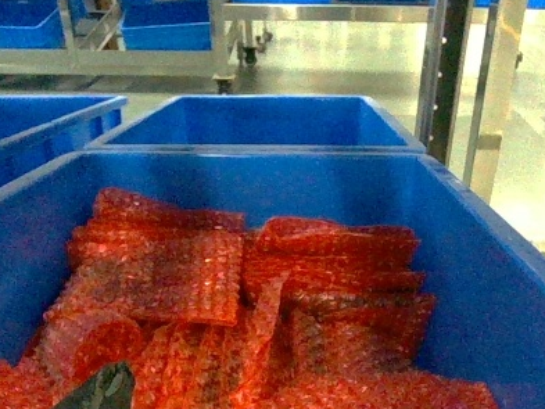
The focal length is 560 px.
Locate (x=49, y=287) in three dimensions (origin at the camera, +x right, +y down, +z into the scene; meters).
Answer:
(-0.177, 0.067, 0.446)

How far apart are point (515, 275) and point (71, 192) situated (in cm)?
37.7

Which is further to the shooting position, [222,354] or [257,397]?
[222,354]

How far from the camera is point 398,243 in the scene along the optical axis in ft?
1.499

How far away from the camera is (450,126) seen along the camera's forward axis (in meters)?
0.818

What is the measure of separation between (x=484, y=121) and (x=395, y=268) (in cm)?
42.3

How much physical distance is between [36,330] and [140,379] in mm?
146

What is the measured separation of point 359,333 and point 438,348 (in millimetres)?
62

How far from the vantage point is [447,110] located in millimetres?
807

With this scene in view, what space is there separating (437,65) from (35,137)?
0.530 meters

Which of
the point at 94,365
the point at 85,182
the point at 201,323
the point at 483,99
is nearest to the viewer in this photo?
the point at 94,365

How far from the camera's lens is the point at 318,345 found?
0.374m

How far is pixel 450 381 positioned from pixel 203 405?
0.138m

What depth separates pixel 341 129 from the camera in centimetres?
100.1

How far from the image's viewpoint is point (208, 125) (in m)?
1.003

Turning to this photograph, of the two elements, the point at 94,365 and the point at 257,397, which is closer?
the point at 257,397

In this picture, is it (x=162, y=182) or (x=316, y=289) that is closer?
(x=316, y=289)

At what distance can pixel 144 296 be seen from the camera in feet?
1.332

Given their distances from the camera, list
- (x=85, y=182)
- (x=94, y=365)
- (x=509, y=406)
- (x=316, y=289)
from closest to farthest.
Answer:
(x=509, y=406) → (x=94, y=365) → (x=316, y=289) → (x=85, y=182)

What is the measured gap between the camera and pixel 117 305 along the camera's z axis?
0.393m

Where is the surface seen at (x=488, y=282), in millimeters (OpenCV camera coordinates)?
(128, 46, 320)

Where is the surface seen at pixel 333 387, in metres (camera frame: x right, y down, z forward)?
(0.032, 0.096, 0.282)

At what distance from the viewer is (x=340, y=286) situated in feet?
1.434
